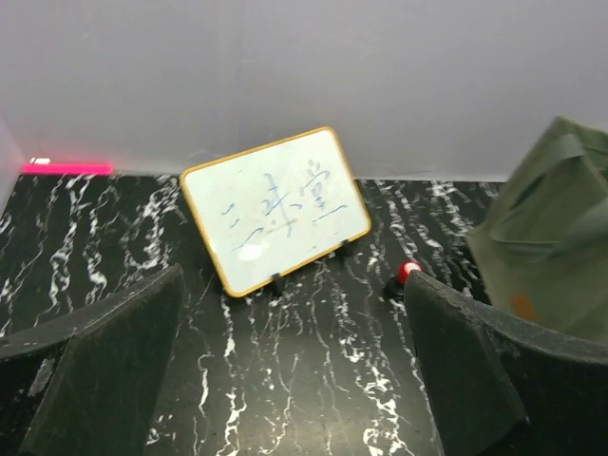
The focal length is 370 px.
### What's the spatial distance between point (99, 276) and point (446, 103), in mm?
Around 687 mm.

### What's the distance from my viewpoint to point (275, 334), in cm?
Around 57.3 cm.

